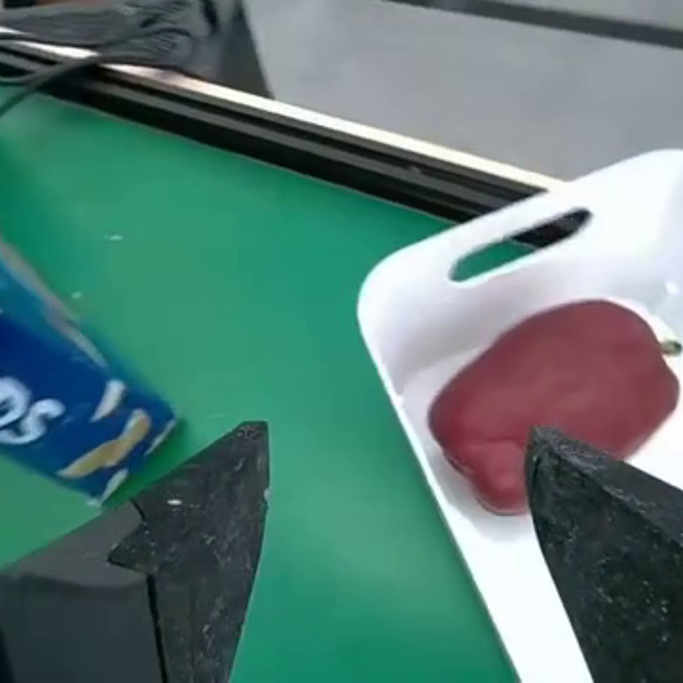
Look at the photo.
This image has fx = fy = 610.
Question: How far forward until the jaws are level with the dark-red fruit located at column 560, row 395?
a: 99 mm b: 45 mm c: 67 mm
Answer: a

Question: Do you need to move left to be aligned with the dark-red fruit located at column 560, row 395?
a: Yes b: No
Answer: b

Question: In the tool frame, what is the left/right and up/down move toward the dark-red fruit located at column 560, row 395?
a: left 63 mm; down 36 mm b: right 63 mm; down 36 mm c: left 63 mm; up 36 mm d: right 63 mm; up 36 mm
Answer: b

